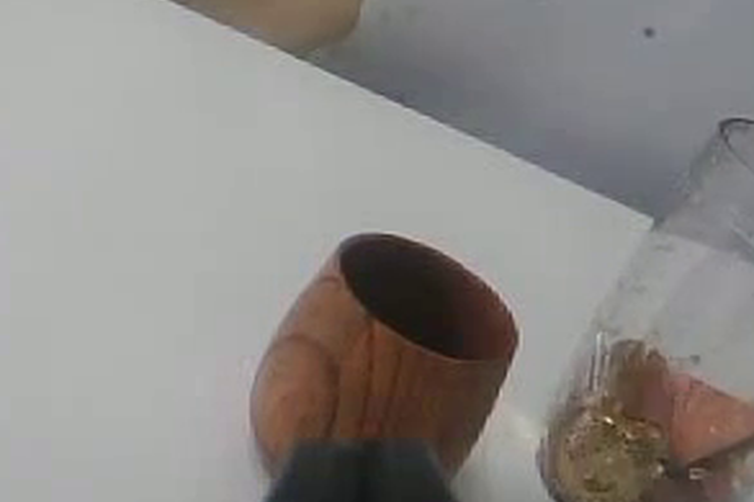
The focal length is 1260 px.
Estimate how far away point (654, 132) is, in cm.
79.7
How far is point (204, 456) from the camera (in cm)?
40.8
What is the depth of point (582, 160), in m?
0.81
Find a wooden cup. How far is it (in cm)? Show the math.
Location: (389, 348)
Endpoints: (276, 330), (485, 419)
Apparent size = √((485 − 276)² + (419 − 330)²) = 227 px
Physical size ≈ 7.0 cm
Distance from the camera = focal length × physical size ÷ apparent size = 1260 × 7.0 ÷ 227 = 38.9 cm
